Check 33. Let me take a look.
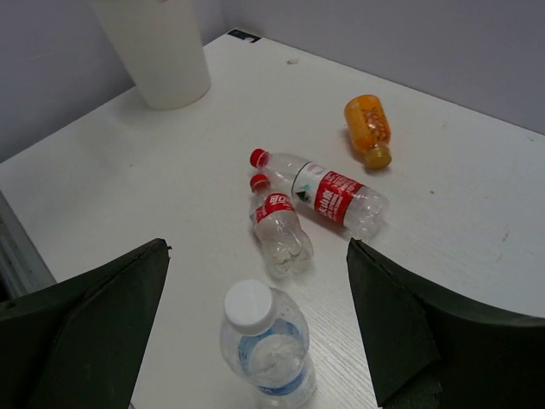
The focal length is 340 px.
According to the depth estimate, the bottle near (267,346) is 23 centimetres from the camera.
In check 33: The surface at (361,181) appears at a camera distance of 54 centimetres.
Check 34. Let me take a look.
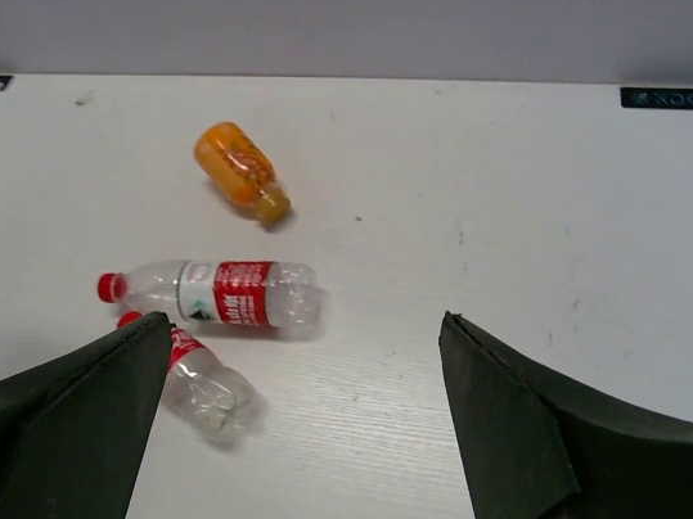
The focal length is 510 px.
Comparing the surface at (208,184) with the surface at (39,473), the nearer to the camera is the surface at (39,473).
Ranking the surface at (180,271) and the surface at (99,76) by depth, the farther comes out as the surface at (99,76).
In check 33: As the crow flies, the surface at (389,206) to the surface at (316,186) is 10 centimetres.
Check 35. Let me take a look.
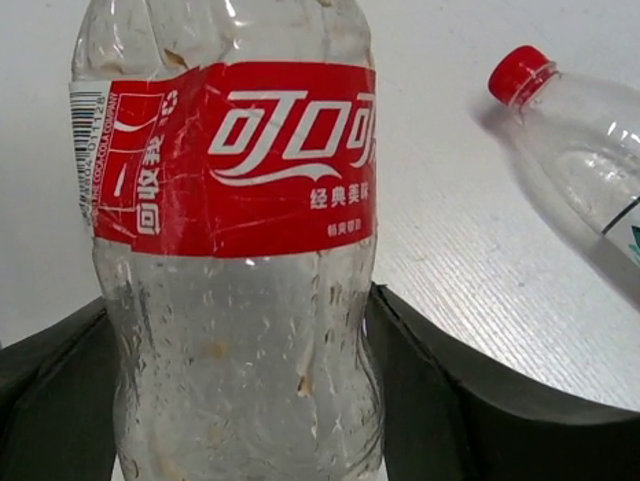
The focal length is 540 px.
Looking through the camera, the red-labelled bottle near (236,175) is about 10 centimetres away.
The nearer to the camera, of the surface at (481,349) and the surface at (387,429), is the surface at (387,429).
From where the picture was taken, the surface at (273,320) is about 10 centimetres away.
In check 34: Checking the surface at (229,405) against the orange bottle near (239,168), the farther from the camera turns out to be the orange bottle near (239,168).
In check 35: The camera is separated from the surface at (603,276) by 30 centimetres.
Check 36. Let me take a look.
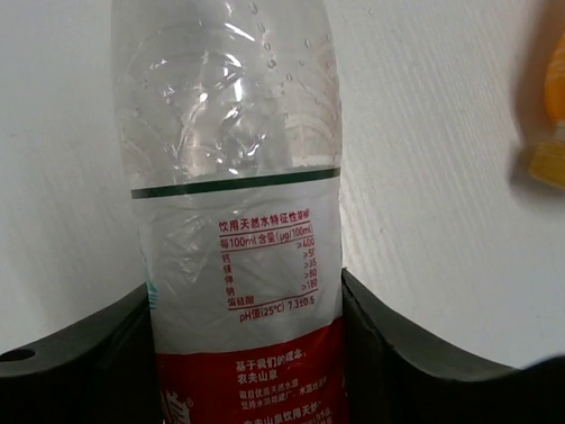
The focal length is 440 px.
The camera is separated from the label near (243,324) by 10 centimetres.
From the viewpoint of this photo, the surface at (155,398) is 11 centimetres away.
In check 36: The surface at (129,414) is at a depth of 9 centimetres.
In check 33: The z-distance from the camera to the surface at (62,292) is 9 centimetres.
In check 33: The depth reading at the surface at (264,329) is 20 centimetres.
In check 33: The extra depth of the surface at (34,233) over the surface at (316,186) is 10 centimetres.
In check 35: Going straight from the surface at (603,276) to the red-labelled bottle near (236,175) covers 26 centimetres.
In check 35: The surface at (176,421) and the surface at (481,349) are 22 centimetres apart.
